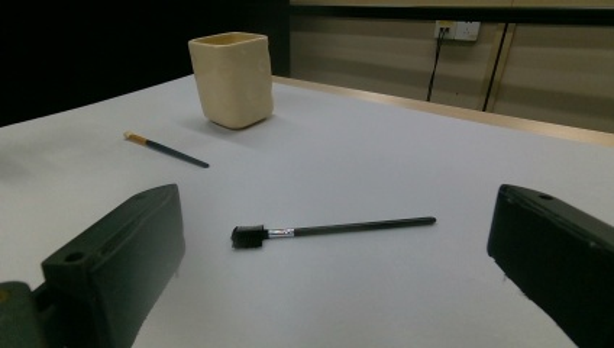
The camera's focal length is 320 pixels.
Moving sideways at a steady speed, the tan brush at 165,150 would exit the picture slowest by heading which way, left or right?
right
Assuming identical actual sizes, which would cover more pixels: the tan brush at 165,150 or the black brush at 333,231?
the black brush
If a sheet slid horizontally across the camera's lens and covered the black brush at 333,231 before the cup, which side did it come in from, left or right?
right
Were the photo printed and hung upside down on a wall, which of the black brush at 333,231 or the cup would be seen nearer the ceiling?
the black brush
Someone behind the camera has a finger on the cup. Should I tell them to slide it left or right to reach the black brush at 333,231?
right
If the camera focused exactly on the black brush at 333,231, would the cup be blurred because it lies behind the focus or in front of the focus?
behind the focus
